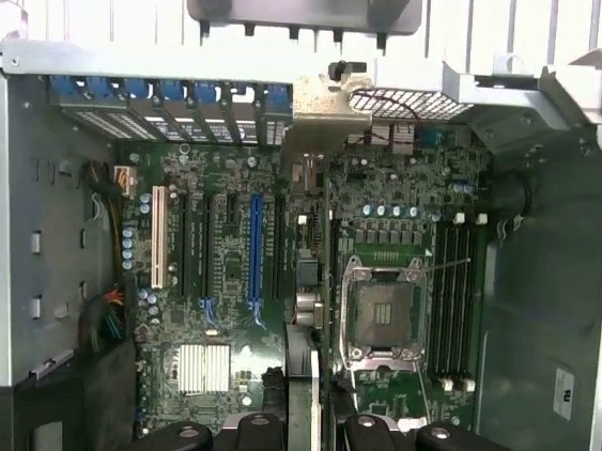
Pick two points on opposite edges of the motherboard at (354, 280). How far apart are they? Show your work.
Real size ≈ 31.0 cm
Edge pixels: (132, 287), (482, 277)
Apparent size = √((482 − 132)² + (287 − 277)²) = 350 px
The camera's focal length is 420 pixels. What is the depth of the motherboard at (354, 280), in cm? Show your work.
Depth = focal length × real size ÷ apparent size = 420 × 31.0 ÷ 350 = 37.2 cm
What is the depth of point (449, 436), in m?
0.098
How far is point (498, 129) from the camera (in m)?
0.290
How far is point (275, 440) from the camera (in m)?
0.096
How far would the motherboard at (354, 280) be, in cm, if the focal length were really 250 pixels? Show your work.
Depth = focal length × real size ÷ apparent size = 250 × 31.0 ÷ 350 = 22.1 cm
